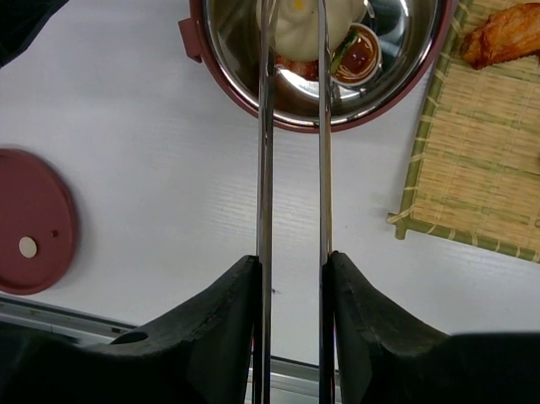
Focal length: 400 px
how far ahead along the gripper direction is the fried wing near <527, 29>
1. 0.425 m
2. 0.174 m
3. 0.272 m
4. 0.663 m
2
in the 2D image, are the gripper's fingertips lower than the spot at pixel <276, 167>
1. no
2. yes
2
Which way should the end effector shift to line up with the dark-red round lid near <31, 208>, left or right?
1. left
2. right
1
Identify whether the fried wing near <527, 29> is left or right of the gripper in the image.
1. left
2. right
2
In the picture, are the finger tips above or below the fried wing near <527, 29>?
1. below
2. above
1
